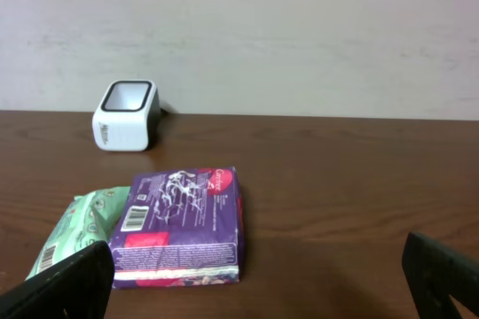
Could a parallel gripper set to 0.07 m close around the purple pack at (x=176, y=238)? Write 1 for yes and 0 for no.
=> 0
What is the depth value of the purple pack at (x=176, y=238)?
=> Roughly 246 mm from the viewpoint.
